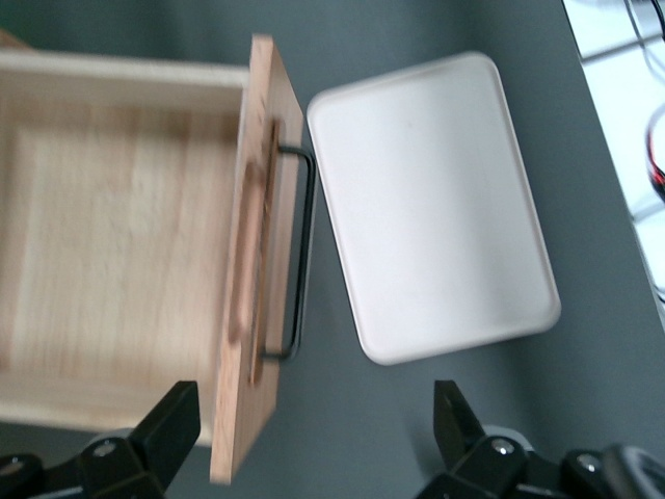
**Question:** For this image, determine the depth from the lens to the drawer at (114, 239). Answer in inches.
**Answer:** About 15.6 inches

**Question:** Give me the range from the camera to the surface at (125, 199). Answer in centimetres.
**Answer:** About 39.7 centimetres

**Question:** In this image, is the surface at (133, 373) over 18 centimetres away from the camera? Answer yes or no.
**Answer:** Yes

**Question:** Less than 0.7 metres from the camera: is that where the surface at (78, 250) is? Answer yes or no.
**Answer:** Yes

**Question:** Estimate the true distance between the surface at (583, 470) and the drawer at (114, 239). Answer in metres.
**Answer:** About 0.418 metres

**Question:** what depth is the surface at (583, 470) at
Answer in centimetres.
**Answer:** About 8.6 centimetres

